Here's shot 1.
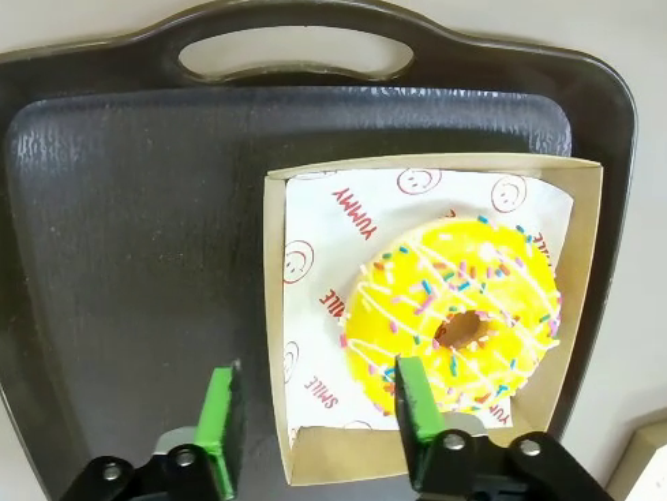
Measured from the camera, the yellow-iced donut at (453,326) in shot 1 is 7.7 in away.
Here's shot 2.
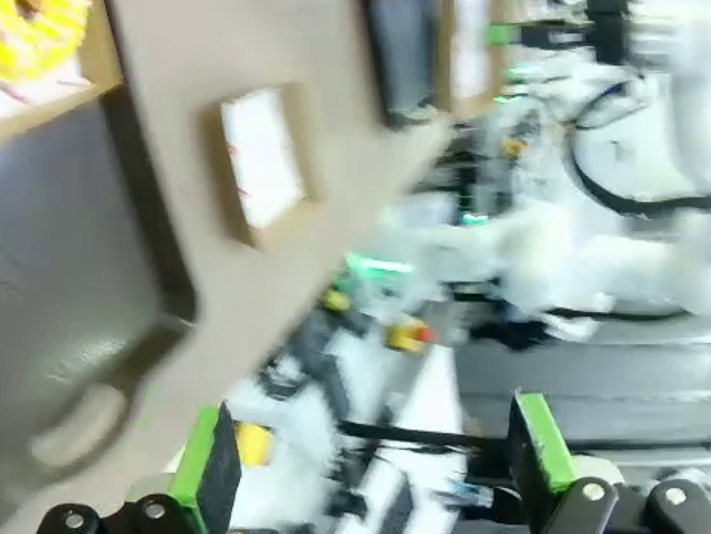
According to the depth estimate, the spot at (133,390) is 14.7 in from the camera.
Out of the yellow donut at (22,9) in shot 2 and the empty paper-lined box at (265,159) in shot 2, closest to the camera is the yellow donut.
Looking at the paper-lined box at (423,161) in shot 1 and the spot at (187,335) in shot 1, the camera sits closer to the paper-lined box at (423,161) in shot 1.
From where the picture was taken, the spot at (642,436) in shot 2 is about 135.3 in away.
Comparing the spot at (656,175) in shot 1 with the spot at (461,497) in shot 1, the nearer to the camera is the spot at (461,497) in shot 1.
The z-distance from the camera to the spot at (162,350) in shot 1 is 8.6 in.
